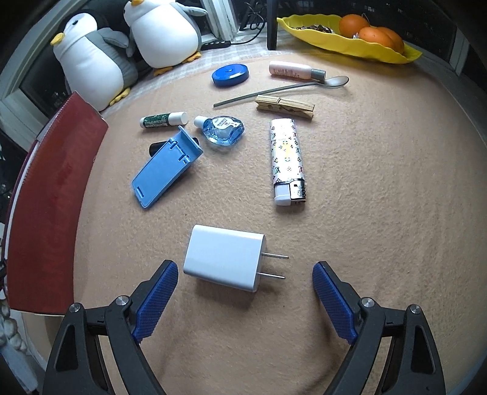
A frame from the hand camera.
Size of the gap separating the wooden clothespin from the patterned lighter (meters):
0.016 m
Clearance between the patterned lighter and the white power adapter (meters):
0.028 m
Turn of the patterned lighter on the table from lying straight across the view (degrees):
88°
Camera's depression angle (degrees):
63°
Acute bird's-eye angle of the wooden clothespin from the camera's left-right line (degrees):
25°
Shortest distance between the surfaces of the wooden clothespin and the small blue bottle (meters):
0.035 m
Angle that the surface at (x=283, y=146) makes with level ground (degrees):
2°
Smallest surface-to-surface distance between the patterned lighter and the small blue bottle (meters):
0.023 m
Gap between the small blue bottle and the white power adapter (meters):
0.076 m
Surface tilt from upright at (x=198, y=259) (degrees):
89°
